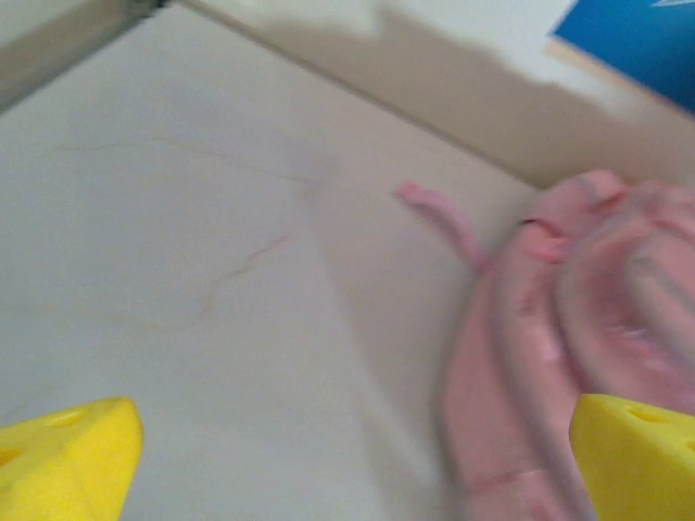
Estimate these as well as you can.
I want to know how far the bag at (586,326) is from the strap at (445,223).
About 6.8 inches, straight-line.
Where along the depth axis is the bag at (586,326), counting from the camera?
The camera is 9.7 inches from the bag at (586,326).
Tell me how far into the scene the strap at (445,223) sits, measured from the camera.
15.5 inches, roughly.
I'd like the distance from the camera to the surface at (363,245).
It's roughly 13.4 inches from the lens.
How far from the surface at (457,228) is the surface at (363,245)?
Somewhere around 4.2 inches.
